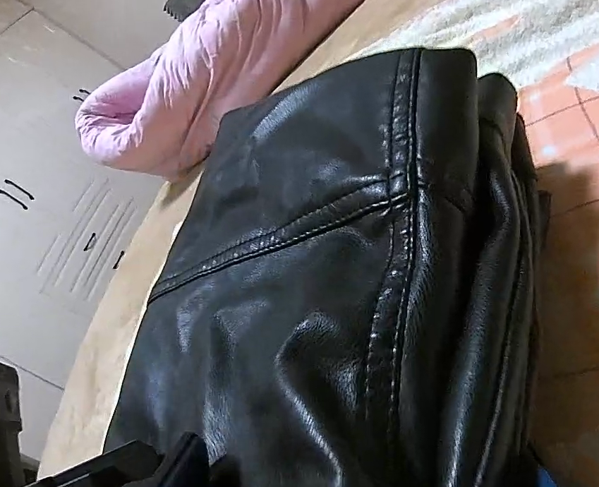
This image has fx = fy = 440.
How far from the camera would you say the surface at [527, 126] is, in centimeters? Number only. 23.0
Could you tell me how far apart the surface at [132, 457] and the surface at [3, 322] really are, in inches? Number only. 88.0
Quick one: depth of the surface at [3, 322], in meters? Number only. 1.813
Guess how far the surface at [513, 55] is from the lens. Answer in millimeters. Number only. 290
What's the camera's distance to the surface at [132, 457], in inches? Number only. 5.6
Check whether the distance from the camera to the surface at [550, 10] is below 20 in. Yes.
